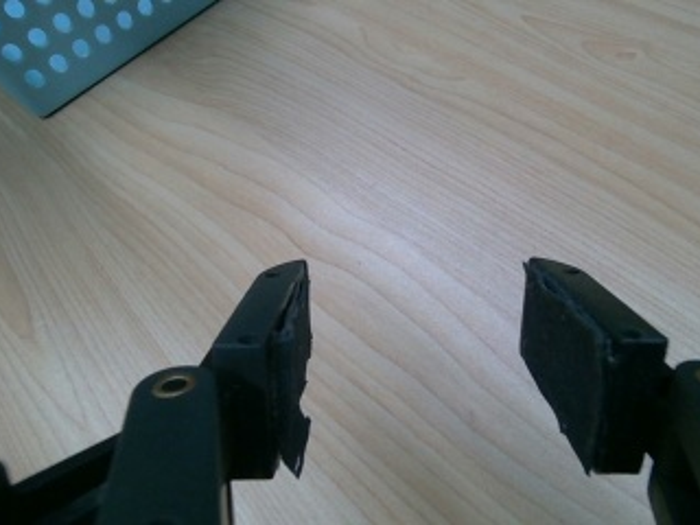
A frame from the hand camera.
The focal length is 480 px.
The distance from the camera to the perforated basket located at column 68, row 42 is 26.8 centimeters.
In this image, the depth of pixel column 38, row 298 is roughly 22.0 centimeters.
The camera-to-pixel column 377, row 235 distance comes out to 20.8 centimeters.
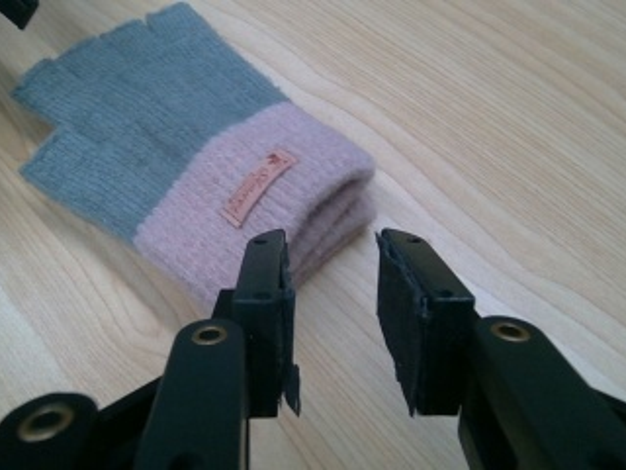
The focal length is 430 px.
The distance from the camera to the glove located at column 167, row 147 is 17.9 centimeters.
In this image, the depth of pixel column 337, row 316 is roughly 16.8 centimeters.
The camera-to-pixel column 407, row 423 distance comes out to 15.3 centimeters.
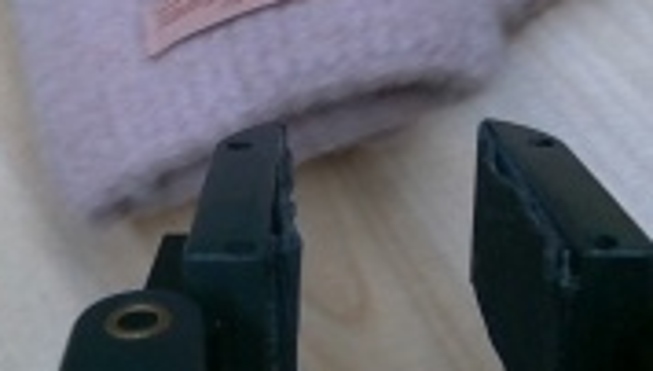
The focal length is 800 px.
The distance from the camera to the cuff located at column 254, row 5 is 13.2 centimeters.
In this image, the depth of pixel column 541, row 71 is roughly 16.1 centimeters.
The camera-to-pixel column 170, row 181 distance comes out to 13.7 centimeters.
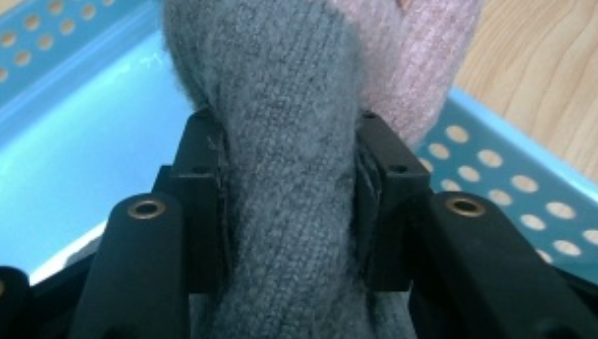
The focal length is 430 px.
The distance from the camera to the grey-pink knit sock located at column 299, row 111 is 8.5 centimeters.
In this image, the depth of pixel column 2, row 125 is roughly 22.0 centimeters.
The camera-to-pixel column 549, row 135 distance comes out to 26.5 centimeters.
